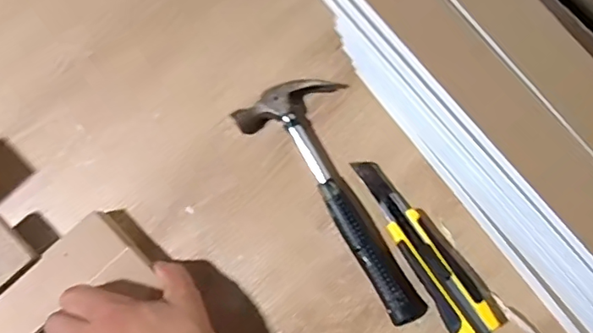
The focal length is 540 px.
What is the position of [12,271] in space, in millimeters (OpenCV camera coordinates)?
(-219, 82, 429)

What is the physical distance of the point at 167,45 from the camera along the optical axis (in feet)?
1.609

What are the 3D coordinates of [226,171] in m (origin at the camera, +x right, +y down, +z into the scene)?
(-0.061, 0.005, 0.473)

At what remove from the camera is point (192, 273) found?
45.7cm

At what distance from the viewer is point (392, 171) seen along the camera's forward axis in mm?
478

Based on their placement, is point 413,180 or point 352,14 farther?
point 413,180

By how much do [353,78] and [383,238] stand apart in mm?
148

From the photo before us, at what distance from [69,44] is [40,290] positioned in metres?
0.220

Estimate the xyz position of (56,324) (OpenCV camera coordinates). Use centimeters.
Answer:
(-17.6, 11.6, 40.5)

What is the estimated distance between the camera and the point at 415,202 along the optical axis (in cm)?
47.5

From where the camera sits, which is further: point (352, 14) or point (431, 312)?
point (431, 312)

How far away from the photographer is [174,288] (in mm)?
420

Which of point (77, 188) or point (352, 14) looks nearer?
point (352, 14)

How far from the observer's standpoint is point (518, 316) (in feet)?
1.468

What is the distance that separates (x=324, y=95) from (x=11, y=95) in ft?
0.914

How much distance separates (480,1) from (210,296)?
32.4 centimetres

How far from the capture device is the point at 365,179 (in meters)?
0.467

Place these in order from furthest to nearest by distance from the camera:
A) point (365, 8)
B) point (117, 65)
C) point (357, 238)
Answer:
point (117, 65)
point (357, 238)
point (365, 8)

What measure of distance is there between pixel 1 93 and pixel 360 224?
34.0 centimetres

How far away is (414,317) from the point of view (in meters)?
0.442

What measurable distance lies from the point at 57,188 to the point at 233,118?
16.3cm

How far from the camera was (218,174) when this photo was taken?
47.3 cm

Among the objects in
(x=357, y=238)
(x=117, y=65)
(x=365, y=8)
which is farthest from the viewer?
(x=117, y=65)
